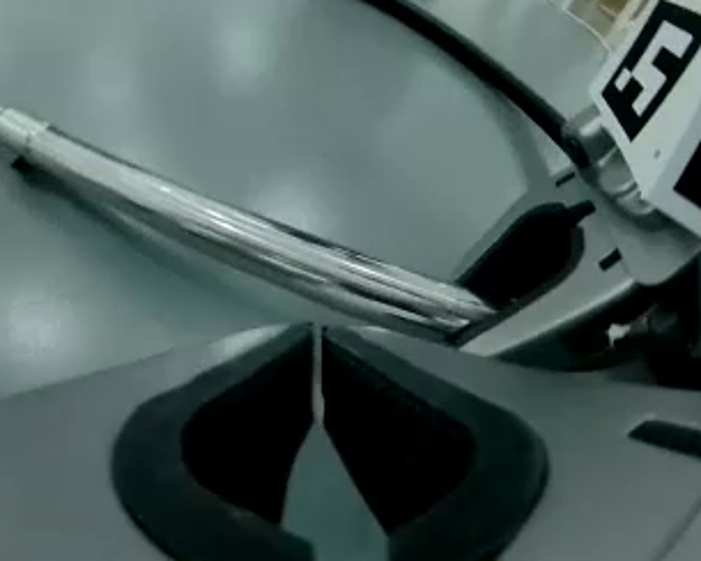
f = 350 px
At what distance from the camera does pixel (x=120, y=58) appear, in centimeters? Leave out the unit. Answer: 31.9
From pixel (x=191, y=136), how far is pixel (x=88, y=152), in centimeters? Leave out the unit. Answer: 11.2
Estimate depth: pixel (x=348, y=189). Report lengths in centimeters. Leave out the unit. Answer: 34.1
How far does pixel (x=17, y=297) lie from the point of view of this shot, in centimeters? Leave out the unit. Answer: 21.1
